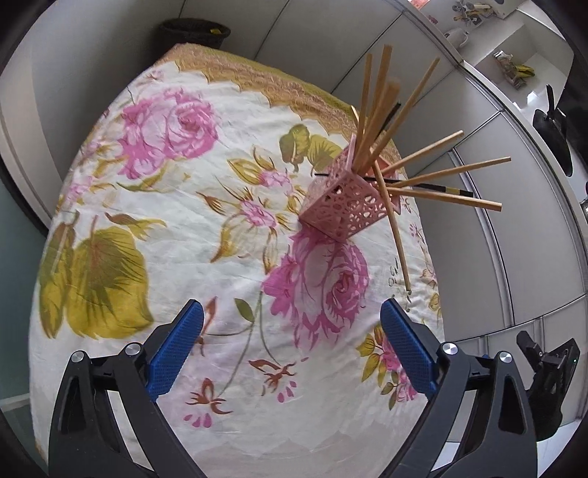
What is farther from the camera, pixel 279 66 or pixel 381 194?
pixel 279 66

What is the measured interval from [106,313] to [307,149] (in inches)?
13.30

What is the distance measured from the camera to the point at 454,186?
0.714 metres

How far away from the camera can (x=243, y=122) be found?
0.951 feet

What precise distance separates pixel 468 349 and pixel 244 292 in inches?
31.06

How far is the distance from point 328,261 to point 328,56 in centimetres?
93.7

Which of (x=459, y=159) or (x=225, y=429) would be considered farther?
(x=459, y=159)

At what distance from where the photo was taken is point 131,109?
0.203 m

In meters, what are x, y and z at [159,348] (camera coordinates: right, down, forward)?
(-0.051, 0.041, 0.068)

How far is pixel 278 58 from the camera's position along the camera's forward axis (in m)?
0.736

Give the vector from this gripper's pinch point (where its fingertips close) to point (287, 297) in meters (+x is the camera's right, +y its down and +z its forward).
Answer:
(-0.006, 0.023, 0.095)

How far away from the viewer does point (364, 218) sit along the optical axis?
243 millimetres

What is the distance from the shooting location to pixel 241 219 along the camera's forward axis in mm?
236

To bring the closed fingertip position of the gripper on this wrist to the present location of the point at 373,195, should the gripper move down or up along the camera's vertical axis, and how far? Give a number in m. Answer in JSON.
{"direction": "up", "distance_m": 0.079}

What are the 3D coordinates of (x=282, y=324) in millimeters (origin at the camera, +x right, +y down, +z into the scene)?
(-11, 81, 210)

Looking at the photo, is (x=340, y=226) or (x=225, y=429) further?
(x=340, y=226)

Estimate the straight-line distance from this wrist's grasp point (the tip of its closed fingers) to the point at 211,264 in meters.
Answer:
0.104

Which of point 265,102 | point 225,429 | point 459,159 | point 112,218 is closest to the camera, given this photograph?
point 225,429

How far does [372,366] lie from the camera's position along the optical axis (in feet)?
0.778

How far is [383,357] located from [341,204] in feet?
0.659

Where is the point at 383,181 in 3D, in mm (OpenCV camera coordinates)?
(87, -58, 206)

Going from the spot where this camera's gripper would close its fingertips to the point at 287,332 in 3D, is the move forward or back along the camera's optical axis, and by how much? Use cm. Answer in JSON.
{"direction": "forward", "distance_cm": 7.9}

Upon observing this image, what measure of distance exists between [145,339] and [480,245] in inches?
34.95

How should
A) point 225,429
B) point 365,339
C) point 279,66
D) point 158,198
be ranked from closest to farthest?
1. point 225,429
2. point 158,198
3. point 365,339
4. point 279,66

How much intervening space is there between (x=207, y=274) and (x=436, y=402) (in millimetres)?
194

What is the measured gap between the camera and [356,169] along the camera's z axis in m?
0.195

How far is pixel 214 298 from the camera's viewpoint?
0.617 feet
